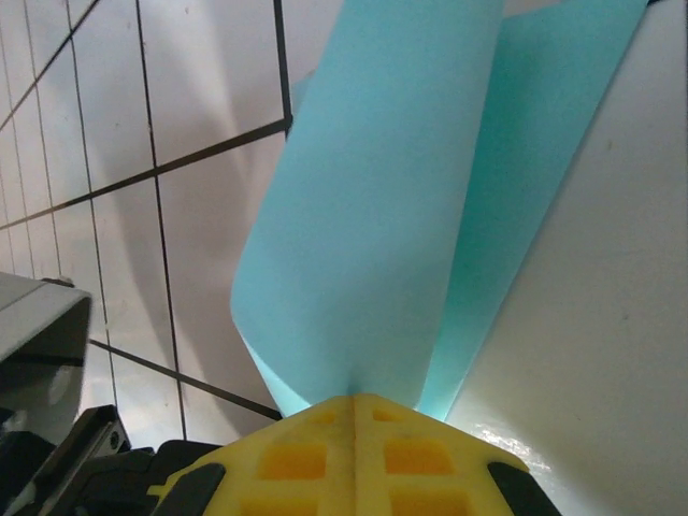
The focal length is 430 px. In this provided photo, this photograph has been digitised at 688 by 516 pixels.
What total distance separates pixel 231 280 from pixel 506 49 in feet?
0.399

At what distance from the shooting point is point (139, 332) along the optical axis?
23.8 cm

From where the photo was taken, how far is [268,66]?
136 millimetres

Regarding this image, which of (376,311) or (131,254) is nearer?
(376,311)

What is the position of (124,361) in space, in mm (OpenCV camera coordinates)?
(-136, 61, 261)

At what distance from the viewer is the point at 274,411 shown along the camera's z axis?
15.5cm

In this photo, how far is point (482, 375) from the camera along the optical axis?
0.097 m

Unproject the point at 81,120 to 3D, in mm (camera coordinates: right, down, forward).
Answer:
(-167, -90, 267)

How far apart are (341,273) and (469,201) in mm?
33

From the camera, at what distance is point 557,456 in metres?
0.087

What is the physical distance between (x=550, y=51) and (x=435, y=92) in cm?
2.3

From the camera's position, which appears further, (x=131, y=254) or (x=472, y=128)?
(x=131, y=254)

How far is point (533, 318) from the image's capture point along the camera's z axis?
0.087 metres

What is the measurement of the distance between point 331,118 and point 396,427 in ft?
0.192

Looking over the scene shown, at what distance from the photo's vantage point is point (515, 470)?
6.1 centimetres

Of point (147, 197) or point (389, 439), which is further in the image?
point (147, 197)

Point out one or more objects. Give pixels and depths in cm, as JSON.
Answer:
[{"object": "paper", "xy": [376, 215], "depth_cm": 8.1}]

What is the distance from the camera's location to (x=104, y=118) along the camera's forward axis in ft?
0.785
